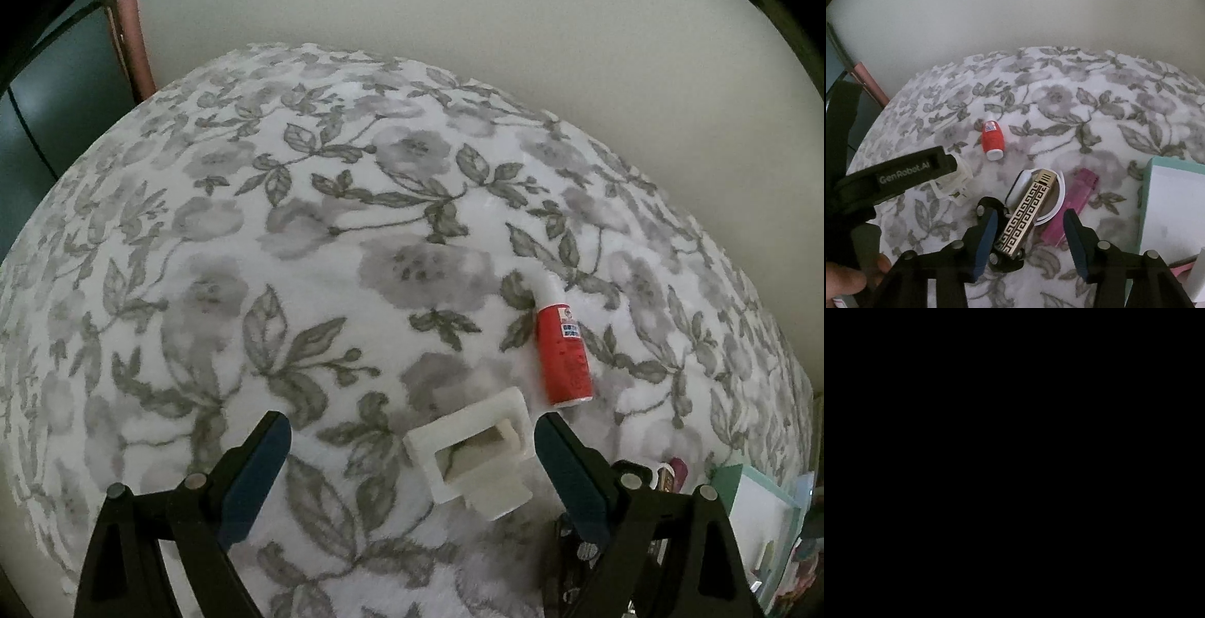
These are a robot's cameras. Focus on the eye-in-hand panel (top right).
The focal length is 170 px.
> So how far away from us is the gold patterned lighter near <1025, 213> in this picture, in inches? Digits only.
4.9
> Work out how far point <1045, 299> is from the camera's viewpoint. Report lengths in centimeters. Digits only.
11.2
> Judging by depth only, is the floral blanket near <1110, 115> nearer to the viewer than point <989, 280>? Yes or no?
No.
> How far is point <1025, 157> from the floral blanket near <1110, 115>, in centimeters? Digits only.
12.1
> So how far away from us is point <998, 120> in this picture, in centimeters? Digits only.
25.1
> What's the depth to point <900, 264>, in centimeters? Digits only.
5.6
